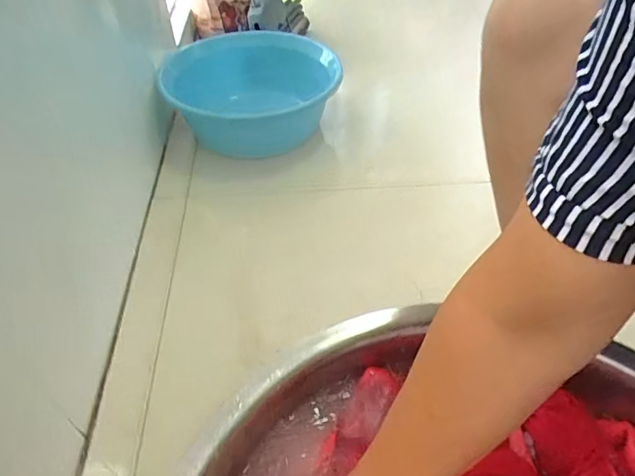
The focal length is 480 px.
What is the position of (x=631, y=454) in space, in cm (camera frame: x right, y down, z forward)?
(29.8, 20.5, 45.2)

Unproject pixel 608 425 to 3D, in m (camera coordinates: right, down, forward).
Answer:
(0.289, 0.186, 0.475)

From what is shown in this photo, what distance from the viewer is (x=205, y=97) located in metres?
1.114

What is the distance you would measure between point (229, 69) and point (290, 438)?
872mm

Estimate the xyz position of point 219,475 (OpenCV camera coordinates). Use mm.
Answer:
(-85, 207, 416)

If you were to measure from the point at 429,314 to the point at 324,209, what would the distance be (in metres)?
0.392

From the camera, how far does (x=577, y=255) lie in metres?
0.246

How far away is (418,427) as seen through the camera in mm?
336

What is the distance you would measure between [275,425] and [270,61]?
834mm

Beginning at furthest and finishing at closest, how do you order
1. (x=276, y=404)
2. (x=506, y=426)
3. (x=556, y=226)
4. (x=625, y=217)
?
(x=276, y=404)
(x=506, y=426)
(x=556, y=226)
(x=625, y=217)

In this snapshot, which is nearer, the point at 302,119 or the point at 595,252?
the point at 595,252

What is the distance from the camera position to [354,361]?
1.633ft

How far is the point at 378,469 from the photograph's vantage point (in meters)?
0.355

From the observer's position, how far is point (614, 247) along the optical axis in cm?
23.5

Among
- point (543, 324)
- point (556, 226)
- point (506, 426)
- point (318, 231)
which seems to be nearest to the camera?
point (556, 226)

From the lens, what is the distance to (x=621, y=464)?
457 mm

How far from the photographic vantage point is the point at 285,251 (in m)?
0.846

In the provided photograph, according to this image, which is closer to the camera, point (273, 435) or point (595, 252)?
point (595, 252)

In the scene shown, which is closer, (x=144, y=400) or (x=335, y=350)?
(x=335, y=350)

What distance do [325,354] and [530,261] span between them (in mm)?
261

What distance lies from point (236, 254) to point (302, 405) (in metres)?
0.393

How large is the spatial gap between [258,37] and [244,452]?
0.856m

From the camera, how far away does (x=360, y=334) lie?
1.623 ft
